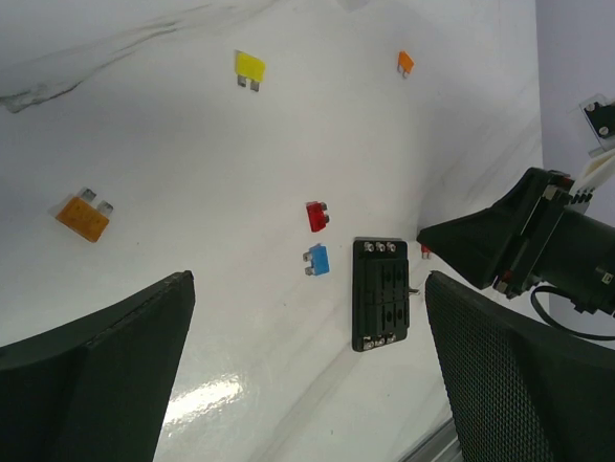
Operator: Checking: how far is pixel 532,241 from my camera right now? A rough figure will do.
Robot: 293 mm
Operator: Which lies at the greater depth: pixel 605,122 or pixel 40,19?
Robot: pixel 605,122
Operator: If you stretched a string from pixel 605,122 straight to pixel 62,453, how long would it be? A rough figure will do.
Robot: 333 mm
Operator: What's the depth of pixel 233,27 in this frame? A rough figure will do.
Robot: 240 mm
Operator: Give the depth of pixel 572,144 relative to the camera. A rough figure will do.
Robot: 662 mm
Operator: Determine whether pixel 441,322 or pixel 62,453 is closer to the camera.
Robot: pixel 62,453
